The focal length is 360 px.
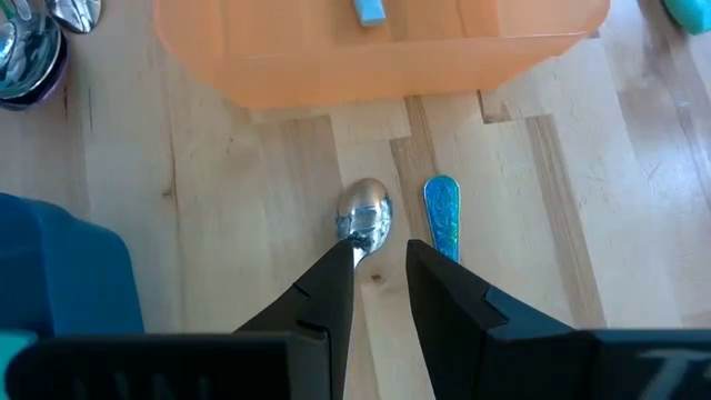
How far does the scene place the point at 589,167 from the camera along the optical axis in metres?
0.212

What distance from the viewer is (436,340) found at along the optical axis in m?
0.084

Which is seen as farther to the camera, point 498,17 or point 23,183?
point 498,17

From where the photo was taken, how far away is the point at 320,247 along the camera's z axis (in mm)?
194

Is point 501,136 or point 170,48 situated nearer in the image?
point 170,48

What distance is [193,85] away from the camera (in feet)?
0.661

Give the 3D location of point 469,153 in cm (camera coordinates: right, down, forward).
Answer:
(6.6, -2.5, 20.8)

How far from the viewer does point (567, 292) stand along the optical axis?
0.659ft

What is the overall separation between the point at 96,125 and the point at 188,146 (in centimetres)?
5.1

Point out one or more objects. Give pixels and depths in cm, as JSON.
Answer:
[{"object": "orange tray", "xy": [278, 67], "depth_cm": 14.6}, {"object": "light-blue handle", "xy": [441, 217], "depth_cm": 19.8}, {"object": "silver spoon bowl", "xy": [364, 213], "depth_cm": 19.4}]

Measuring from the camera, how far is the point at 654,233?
0.686ft

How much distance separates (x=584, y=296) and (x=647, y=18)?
0.595 ft

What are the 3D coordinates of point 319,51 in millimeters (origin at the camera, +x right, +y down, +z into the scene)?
(-13, -56, 138)

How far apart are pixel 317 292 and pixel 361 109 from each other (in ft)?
0.500

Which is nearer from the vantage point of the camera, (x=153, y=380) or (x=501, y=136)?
(x=153, y=380)

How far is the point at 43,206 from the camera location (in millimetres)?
129

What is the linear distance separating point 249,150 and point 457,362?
160 mm

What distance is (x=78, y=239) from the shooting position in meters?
0.142
